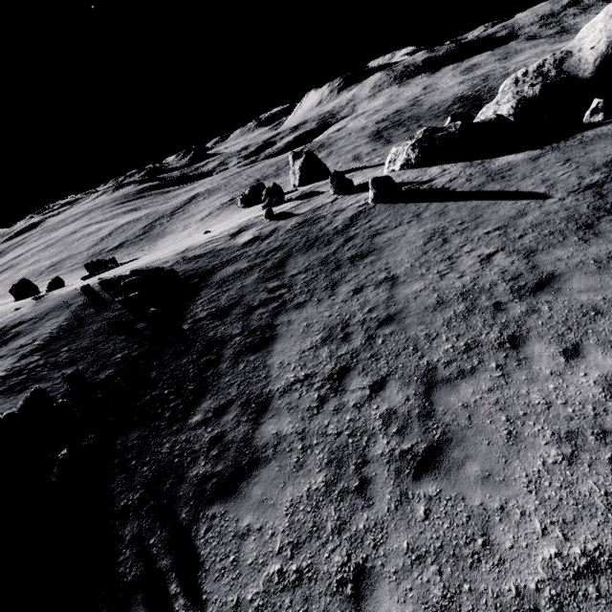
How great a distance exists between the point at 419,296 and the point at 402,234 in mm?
4402

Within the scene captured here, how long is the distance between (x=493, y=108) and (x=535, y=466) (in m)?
30.3

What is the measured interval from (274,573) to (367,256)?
10.1 meters

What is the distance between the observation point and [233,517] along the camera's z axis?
19.5 feet

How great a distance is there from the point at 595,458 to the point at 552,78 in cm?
3048

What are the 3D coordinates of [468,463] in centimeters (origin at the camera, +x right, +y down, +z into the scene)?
(290, 281, 547)

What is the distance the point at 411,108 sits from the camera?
69125mm

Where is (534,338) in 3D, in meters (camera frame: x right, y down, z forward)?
(5.25, 0.76, 7.04)

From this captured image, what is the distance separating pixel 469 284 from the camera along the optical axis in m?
9.14

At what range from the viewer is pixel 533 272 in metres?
8.75

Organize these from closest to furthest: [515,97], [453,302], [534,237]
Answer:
1. [453,302]
2. [534,237]
3. [515,97]

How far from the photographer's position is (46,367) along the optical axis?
428 inches

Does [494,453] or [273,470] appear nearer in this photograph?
[494,453]

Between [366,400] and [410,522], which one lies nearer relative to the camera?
[410,522]

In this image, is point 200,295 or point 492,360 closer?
point 492,360

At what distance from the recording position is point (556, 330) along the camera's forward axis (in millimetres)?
7047

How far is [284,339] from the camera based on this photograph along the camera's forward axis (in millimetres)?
9703

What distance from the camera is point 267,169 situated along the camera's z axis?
6800cm

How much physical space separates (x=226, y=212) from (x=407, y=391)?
48.2 metres

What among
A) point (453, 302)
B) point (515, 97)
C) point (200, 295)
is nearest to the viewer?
point (453, 302)

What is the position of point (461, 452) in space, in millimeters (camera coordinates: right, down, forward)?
(2862, 2704, 5637)

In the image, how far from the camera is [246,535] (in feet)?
18.5

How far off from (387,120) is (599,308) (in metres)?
73.0
